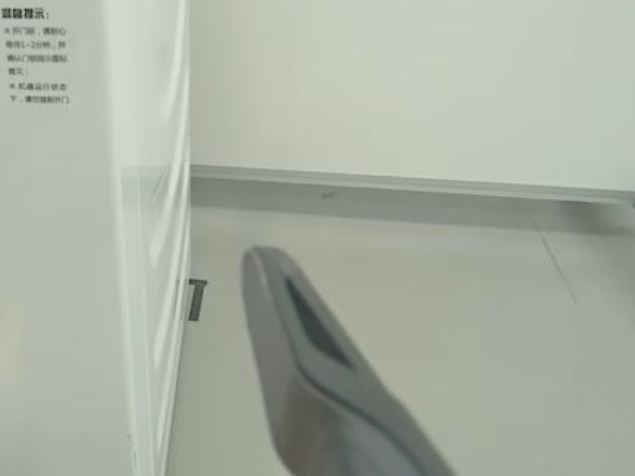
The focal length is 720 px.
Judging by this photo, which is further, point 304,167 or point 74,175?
point 304,167

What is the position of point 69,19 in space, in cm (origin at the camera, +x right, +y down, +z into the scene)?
(-10.2, -9.5, 29.5)

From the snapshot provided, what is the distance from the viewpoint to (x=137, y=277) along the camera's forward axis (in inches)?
15.86

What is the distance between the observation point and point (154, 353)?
19.31 inches

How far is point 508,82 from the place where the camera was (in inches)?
36.83

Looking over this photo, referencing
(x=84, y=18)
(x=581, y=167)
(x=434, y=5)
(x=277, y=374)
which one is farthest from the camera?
(x=581, y=167)

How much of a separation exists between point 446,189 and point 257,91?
0.276 m

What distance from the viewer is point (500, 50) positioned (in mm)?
913

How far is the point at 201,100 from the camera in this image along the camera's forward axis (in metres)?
0.917

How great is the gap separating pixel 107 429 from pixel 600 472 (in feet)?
1.599

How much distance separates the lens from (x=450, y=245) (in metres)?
1.034

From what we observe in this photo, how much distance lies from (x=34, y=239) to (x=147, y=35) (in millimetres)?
129

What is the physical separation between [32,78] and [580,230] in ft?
3.000

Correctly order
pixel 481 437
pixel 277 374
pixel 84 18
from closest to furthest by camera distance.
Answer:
pixel 277 374, pixel 84 18, pixel 481 437

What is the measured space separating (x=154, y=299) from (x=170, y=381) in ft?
0.663

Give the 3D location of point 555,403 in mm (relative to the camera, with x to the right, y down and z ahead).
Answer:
(223, 162, 808)

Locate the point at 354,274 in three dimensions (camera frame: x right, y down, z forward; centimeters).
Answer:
(4.2, 4.4, 95.6)

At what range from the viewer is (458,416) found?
77.2cm

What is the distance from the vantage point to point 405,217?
1.087 m

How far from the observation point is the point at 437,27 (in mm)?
893

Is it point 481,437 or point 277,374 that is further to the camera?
point 481,437

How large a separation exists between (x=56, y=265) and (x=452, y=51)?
0.657m

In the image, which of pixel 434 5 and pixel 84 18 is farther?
pixel 434 5
